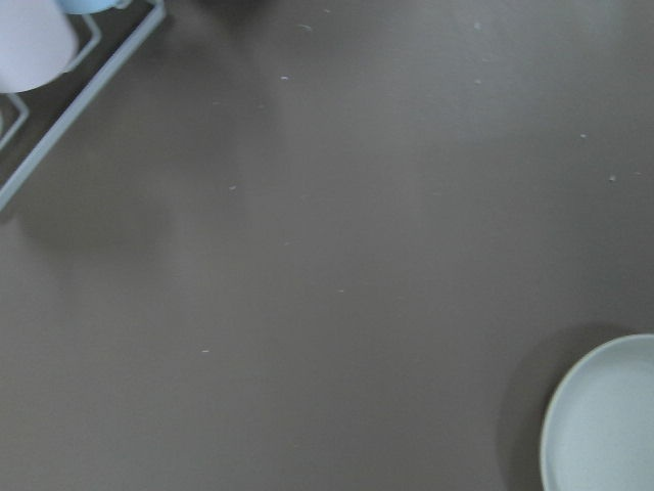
- pixel column 572, row 280 z-depth (centimeters): 41.5
- depth to pixel column 189, row 274 (centimeters): 36.2
- distance pixel column 293, row 286 to pixel column 572, row 280 (centimeters): 24.5
- estimated 3D distance, pixel column 406, row 321 to pixel column 189, row 274 (centimeters): 17.3
